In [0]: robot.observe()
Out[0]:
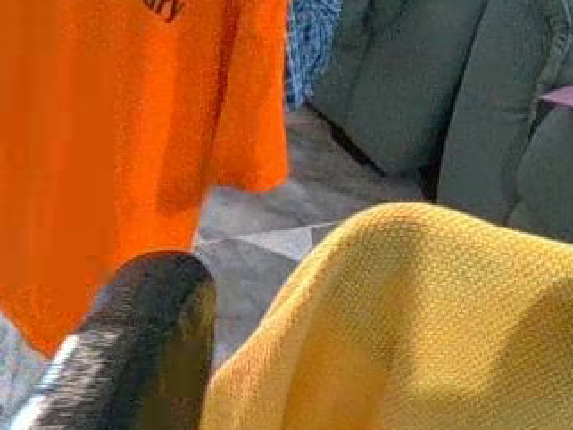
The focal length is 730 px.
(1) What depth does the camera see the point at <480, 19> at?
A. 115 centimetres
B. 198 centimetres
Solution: A
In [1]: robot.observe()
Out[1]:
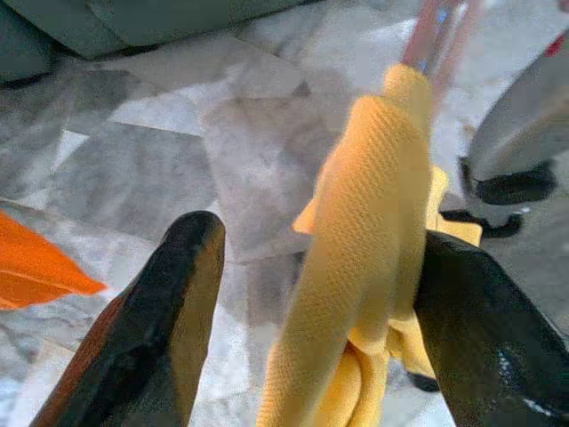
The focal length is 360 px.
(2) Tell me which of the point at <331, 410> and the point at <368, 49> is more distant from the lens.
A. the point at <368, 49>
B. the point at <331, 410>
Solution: A
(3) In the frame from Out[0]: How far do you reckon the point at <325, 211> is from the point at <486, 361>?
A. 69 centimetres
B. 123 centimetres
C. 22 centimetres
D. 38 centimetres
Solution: B
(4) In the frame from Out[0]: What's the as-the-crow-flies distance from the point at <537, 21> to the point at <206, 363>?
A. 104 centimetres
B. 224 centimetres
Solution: A
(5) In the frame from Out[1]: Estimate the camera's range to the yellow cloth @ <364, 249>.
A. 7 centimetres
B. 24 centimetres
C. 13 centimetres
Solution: A
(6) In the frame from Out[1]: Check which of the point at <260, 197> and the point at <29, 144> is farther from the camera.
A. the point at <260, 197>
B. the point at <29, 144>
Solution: B
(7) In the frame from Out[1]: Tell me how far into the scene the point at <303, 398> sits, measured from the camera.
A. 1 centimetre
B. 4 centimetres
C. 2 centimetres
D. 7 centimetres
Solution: D
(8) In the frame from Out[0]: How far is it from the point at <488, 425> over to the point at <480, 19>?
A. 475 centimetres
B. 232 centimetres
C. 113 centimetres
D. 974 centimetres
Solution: C
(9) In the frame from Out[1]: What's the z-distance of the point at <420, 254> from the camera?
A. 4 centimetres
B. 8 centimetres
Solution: B
